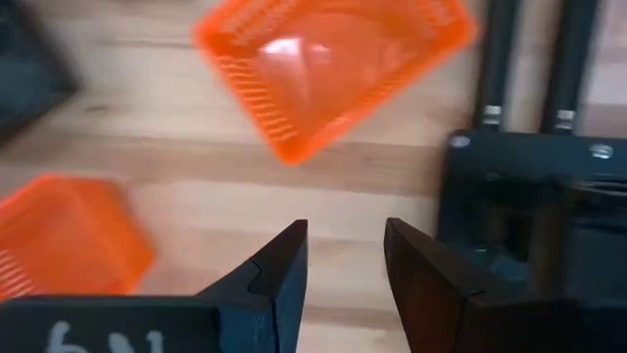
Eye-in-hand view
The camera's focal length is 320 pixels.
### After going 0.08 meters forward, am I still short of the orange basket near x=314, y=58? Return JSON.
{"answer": true}

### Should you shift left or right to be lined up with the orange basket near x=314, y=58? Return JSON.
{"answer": "left"}

